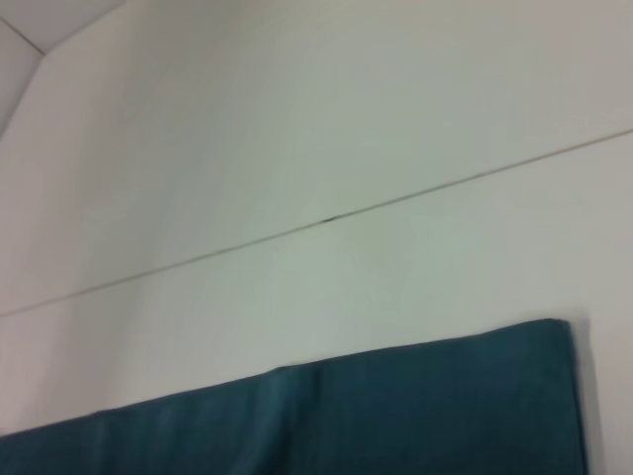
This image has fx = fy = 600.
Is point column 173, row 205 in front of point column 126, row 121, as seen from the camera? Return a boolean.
true

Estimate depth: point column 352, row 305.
approx. 39.0 cm

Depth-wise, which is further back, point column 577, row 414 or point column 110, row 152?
point column 110, row 152

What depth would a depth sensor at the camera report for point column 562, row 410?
approx. 28.0 cm

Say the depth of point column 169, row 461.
approx. 40.2 cm

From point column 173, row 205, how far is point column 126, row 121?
approx. 23.0 cm

